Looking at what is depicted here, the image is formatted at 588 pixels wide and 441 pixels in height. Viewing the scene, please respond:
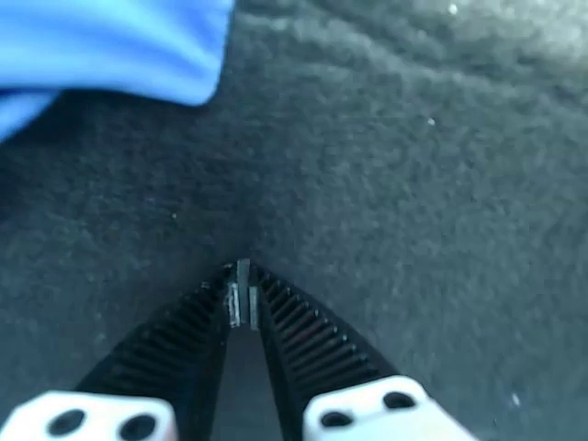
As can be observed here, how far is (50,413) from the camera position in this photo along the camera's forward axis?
0.231 feet

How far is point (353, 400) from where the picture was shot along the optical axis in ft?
0.251

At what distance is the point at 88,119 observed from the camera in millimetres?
124

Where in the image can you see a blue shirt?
(109, 46)

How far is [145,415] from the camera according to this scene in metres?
0.071

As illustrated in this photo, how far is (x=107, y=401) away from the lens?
0.073m

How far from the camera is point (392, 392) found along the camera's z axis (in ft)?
0.255

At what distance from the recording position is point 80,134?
12.5cm

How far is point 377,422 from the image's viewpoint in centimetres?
7.2
